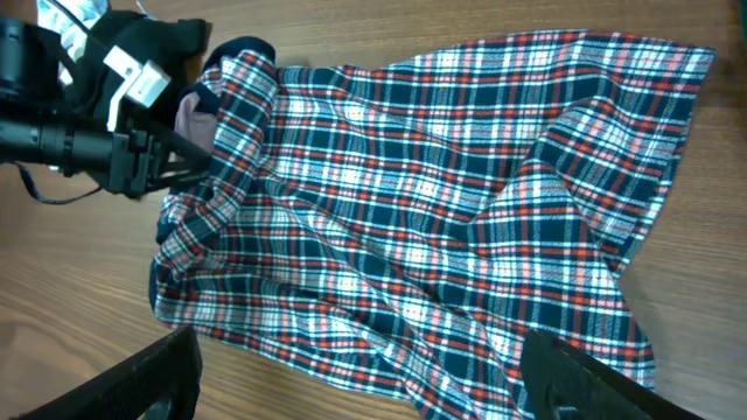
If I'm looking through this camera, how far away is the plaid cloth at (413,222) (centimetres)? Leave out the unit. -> 38.6
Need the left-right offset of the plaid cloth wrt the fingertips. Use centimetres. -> 4.3 right
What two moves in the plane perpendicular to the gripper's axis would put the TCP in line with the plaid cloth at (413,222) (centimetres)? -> 4.3 right and 10.2 down
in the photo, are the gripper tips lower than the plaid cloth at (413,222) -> yes
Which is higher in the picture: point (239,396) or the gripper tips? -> the gripper tips
